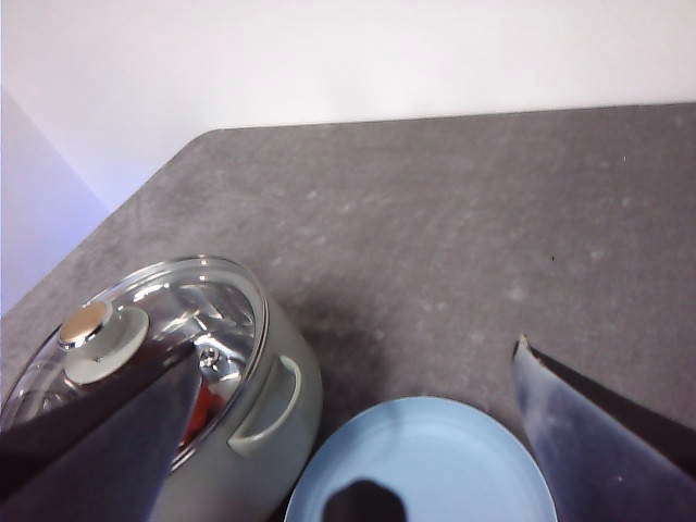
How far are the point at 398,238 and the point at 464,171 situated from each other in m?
0.140

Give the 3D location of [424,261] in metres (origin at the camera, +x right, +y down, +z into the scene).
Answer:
(0.078, 0.002, 0.565)

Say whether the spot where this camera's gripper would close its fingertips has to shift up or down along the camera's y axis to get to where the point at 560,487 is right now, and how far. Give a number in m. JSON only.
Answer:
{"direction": "down", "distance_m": 0.023}

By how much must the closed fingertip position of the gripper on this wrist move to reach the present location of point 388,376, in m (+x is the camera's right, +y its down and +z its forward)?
(0.031, 0.087, 0.338)

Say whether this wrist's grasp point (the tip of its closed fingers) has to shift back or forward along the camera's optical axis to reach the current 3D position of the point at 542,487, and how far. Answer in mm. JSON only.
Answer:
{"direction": "forward", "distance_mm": 209}

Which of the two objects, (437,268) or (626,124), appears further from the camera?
(626,124)

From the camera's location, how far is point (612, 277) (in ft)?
1.525

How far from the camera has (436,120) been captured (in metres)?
0.777

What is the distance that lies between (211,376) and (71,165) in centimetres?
119.3

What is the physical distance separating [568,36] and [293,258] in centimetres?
44.7

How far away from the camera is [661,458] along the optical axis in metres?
0.077

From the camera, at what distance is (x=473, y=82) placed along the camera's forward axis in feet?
2.363

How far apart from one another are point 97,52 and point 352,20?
611 millimetres

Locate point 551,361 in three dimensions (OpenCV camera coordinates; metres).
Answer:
(0.047, 0.025, 0.119)

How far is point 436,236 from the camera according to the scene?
0.587 m

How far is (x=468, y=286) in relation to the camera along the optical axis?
51.7 cm

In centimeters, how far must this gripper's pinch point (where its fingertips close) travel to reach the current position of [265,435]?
22.6

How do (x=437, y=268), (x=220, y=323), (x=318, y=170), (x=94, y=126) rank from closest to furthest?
(x=220, y=323)
(x=437, y=268)
(x=318, y=170)
(x=94, y=126)

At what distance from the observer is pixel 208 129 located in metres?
1.065

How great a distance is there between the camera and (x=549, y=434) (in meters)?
0.109

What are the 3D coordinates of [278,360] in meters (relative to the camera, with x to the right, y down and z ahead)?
(-0.060, 0.078, 0.376)

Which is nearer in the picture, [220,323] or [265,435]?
[265,435]

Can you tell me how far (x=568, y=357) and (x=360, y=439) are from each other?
19.3 cm

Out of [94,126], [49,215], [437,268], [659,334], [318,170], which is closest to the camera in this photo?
[659,334]

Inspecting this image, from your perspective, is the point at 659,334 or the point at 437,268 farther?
the point at 437,268

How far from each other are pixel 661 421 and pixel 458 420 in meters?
0.331

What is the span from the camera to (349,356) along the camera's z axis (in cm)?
50.4
